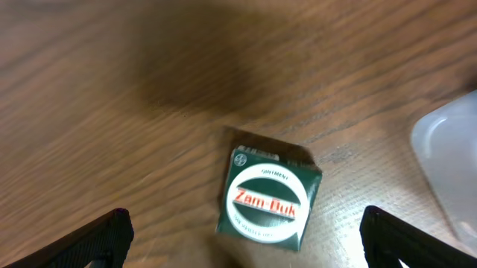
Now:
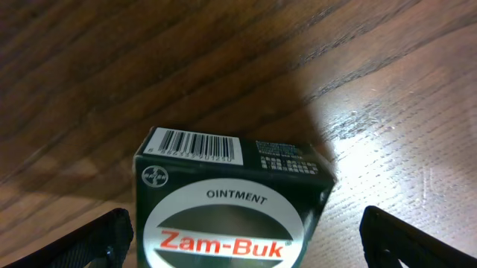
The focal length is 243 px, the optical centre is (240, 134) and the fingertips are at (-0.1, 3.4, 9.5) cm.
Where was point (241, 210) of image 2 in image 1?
[276, 182]
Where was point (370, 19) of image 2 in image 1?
[341, 104]
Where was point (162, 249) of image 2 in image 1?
[235, 201]
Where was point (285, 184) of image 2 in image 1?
[297, 171]
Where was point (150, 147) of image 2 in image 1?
[239, 148]
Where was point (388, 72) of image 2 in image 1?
[354, 129]
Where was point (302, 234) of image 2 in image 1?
[306, 202]
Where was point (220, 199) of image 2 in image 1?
[267, 175]
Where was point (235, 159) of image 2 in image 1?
[275, 158]
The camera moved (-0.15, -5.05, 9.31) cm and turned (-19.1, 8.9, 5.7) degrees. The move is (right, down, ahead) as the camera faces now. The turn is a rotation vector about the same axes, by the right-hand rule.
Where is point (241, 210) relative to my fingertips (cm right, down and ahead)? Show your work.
Match in image 1: (276, 182)
Lens distortion: small
Without the rotation = (276, 182) rotated by (19.1, -8.9, -5.7) degrees = (238, 98)
Shift in y = 98 − 210 = -112 px
Pixels from centre = 98 − 134 = -36 px
Depth = (focal length × move down − pixels from centre × move ahead) / shift = (243 × (-5.05) − (-36) × 9.31) / (-112) = (-1227.15 − (-335.16)) / (-112) = -891.99 / (-112) = 8.0 cm
Right of the camera = (x − centre x) × depth / focal length = (241 − 240) × 8.0 / 243 = 0.0 cm
Down from the camera = (y − centre y) × depth / focal length = (210 − 134) × 8.0 / 243 = 2.5 cm
Offset = (right, down, depth) − fingertips = (0.0, 2.5, 8.0) − (-0.1, 3.4, 9.5) = (0.1, -0.9, -1.5) cm
Is that point where the fingertips would close? maybe
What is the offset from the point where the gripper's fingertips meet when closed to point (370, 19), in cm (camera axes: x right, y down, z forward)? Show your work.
Match in image 1: (341, 104)
Lens distortion: small
Without the rotation = (341, 104) rotated by (19.1, -8.9, -5.7) degrees = (299, 10)
Shift in x = 299 − 370 = -71 px
Pixels from centre = 299 − 240 = 59 px
Depth = (focal length × move right − pixels from centre × move ahead) / shift = (243 × (-0.15) − 59 × 9.31) / (-71) = (-36.45 − 549.29) / (-71) = -585.74 / (-71) = 8.2 cm
Right of the camera = (x − centre x) × depth / focal length = (370 − 240) × 8.2 / 243 = 4.4 cm
Down from the camera = (y − centre y) × depth / focal length = (19 − 134) × 8.2 / 243 = -3.9 cm
Offset = (right, down, depth) − fingertips = (4.4, -3.9, 8.2) − (-0.1, 3.4, 9.5) = (4.5, -7.3, -1.3) cm
Is that point where the fingertips would close? no
